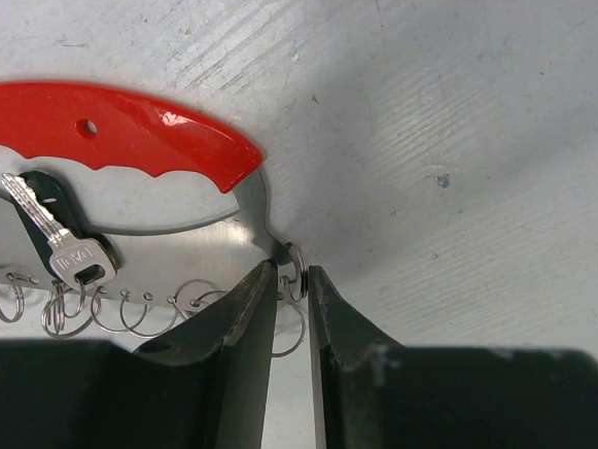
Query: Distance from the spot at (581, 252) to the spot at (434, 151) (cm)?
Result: 7.0
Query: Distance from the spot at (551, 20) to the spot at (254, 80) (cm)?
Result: 8.8
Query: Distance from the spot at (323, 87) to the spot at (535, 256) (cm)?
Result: 10.1
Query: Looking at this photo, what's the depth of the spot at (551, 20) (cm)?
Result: 11.3
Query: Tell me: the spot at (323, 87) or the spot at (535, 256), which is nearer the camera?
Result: spot at (323, 87)
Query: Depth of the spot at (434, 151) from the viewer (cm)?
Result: 13.5
